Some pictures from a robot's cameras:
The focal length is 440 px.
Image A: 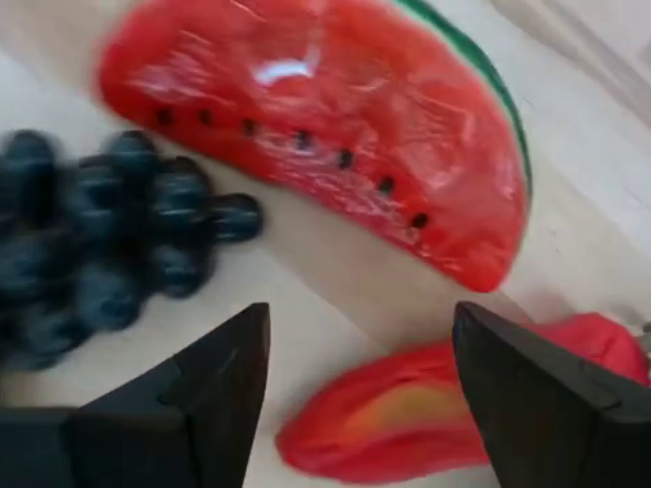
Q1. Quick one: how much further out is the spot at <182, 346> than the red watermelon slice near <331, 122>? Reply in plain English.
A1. Around 41 millimeters deeper.

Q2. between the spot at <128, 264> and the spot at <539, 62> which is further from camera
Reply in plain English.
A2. The more distant is the spot at <539, 62>.

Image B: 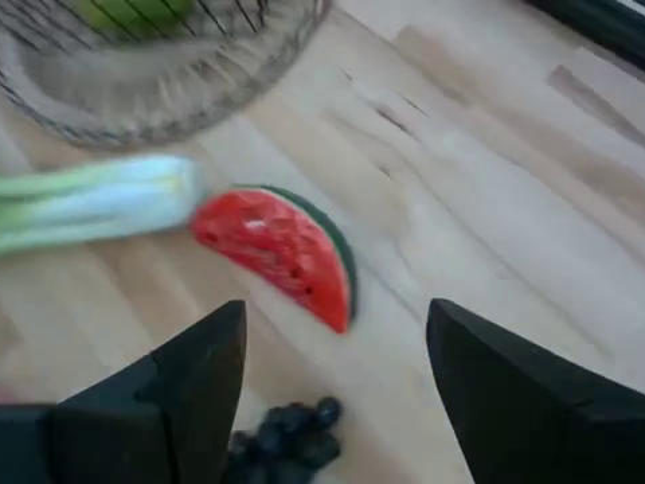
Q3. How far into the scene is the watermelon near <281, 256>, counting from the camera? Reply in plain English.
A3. It's 308 millimeters away.

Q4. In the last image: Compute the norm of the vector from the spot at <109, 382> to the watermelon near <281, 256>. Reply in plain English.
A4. About 245 millimeters.

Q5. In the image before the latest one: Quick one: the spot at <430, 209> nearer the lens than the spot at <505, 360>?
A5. No.

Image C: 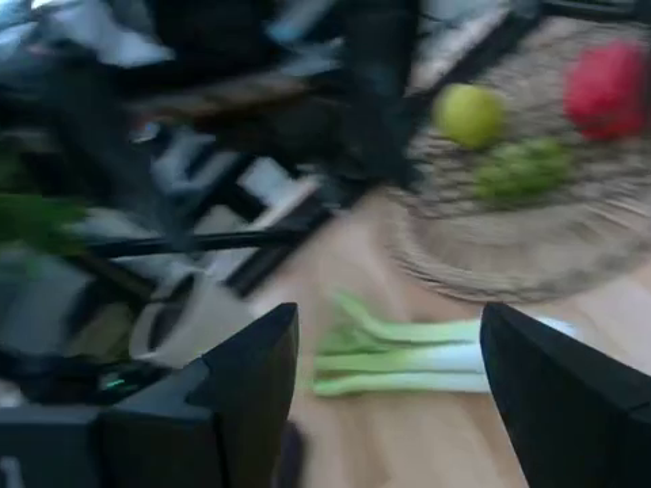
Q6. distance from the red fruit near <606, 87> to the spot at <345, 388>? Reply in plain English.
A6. Straight line: 381 millimeters.

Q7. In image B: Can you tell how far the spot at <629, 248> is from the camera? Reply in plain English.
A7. 298 millimeters.

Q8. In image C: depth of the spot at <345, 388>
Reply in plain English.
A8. It's roughly 462 millimeters from the lens.

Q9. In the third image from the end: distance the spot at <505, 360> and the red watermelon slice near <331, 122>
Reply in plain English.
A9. Estimated: 73 millimeters.

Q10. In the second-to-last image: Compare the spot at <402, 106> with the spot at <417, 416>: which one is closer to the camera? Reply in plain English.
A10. Going with the spot at <417, 416>.

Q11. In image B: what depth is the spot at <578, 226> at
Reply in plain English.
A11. Estimated at 307 millimeters.

